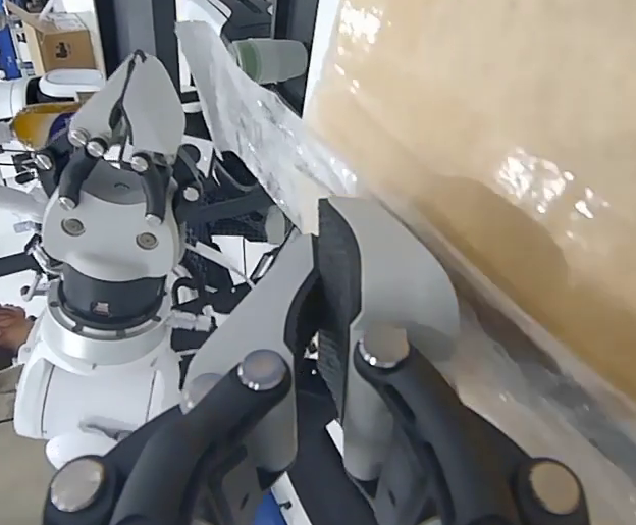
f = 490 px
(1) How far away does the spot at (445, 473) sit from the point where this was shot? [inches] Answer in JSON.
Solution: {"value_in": 2.7}
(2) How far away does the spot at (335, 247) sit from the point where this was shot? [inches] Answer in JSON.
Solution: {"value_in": 4.2}
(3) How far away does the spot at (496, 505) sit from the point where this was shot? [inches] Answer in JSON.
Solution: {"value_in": 2.6}
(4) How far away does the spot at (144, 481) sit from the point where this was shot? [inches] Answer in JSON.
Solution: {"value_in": 2.8}
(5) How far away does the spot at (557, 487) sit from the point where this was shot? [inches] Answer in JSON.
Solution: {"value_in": 2.8}
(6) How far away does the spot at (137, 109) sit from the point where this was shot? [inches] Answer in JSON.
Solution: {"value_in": 9.2}
